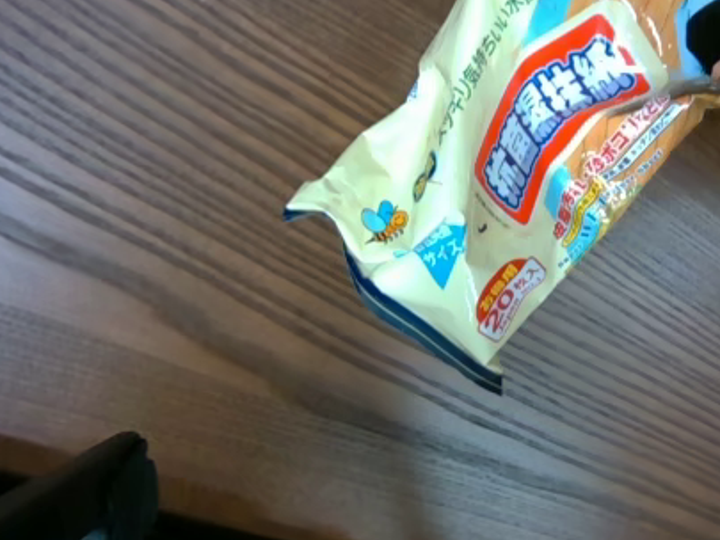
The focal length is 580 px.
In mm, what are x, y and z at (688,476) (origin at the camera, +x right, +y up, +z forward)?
(216, -137, 354)

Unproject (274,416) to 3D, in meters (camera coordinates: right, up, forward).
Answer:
(-0.041, -0.072, 0.293)

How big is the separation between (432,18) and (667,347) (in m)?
0.220

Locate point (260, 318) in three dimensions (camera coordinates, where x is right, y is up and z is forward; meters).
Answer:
(-0.044, -0.022, 0.269)

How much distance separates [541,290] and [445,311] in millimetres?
51

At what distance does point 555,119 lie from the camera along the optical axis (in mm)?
225

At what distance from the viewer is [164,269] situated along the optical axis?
25.4 centimetres

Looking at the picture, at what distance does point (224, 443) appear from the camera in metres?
0.295

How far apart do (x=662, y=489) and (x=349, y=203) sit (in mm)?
299

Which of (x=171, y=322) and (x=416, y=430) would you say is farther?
(x=416, y=430)

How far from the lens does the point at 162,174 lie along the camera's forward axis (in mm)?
238

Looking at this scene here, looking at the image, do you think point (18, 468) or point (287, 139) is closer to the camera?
point (287, 139)

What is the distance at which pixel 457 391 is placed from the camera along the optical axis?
0.300 metres

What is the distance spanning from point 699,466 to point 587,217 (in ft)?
0.729

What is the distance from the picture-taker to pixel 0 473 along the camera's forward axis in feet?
0.943

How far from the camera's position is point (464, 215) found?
0.205m

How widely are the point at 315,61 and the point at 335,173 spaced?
48mm

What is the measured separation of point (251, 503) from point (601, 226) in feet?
0.744

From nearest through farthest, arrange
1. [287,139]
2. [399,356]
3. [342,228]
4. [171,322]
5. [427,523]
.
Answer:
[342,228] < [287,139] < [171,322] < [399,356] < [427,523]

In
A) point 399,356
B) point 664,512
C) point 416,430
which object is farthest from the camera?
point 664,512

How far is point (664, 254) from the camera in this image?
280mm

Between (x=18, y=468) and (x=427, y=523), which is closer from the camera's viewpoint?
(x=18, y=468)

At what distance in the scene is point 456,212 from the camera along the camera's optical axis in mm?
203
